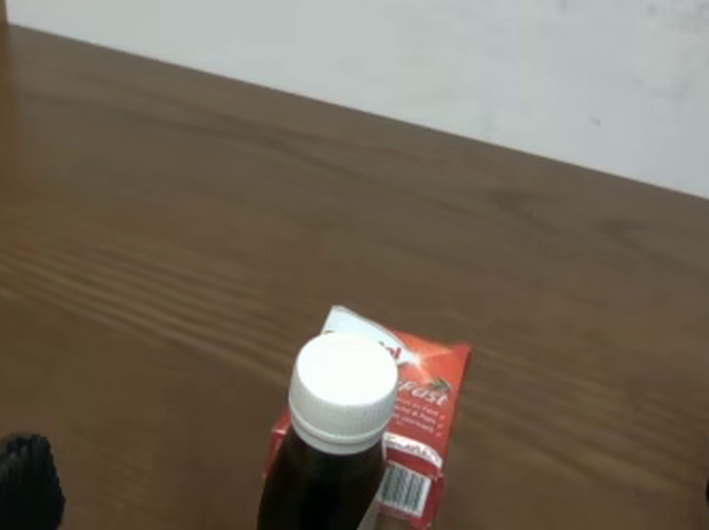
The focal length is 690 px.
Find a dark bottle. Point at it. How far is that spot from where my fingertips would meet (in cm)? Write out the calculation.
Where the fingertips would meet: pixel (363, 466), depth ≈ 9.5 cm
Dark bottle: pixel (317, 503), depth ≈ 19.6 cm
Forward = object depth - fingertip depth = 19.6 - 9.5 = 10.1 cm
Right of the fingertips ≈ -1.4 cm
Down from the fingertips ≈ 4.6 cm
Total distance = √(forward² + right² + down²) = √(10.1² + (-1.4)² + 4.6²) = 11.2 cm
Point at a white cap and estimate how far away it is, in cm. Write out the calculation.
Position in the image: (342, 397)
Opposite edges: (330, 453), (354, 335)
Size in pixels = √((354 - 330)² + (453 - 335)²) = 120 px
Actual size ≈ 3.5 cm
Depth = focal length · actual size / size in pixels = 690 · 3.5 / 120 = 20.1 cm
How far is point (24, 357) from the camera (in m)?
0.329
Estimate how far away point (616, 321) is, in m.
0.425
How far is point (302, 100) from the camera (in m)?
0.646
